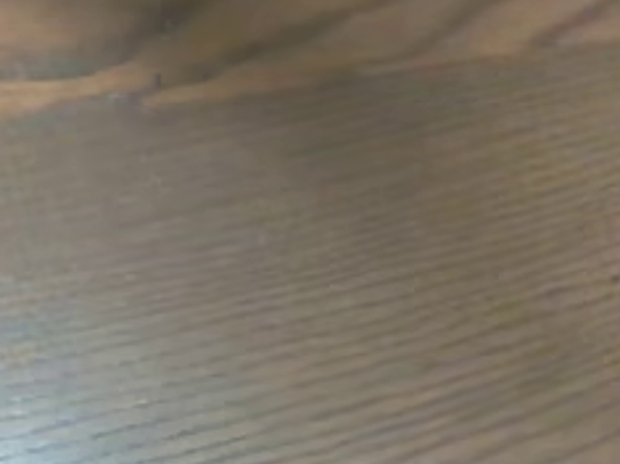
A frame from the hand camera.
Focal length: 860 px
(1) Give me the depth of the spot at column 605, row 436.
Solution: Somewhere near 322 millimeters.
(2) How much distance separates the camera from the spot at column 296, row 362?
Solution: Estimated at 296 millimeters.
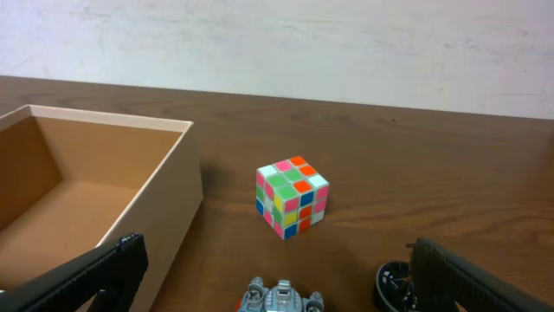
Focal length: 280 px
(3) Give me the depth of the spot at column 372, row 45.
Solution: Somewhere near 526 millimeters.
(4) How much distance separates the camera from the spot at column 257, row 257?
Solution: Estimated at 274 millimeters.
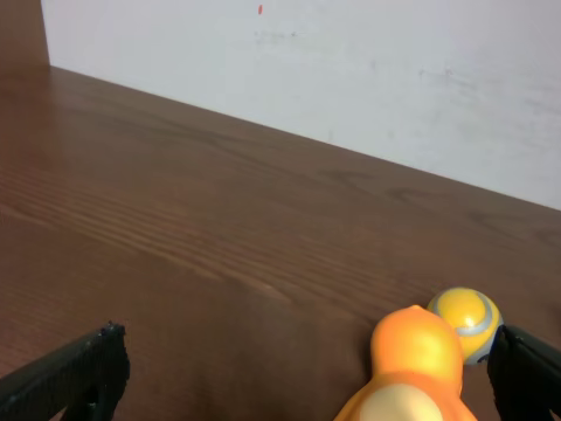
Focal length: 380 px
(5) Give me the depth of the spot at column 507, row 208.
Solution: Somewhere near 543 millimeters.
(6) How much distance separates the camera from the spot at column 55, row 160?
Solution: Estimated at 442 millimeters.
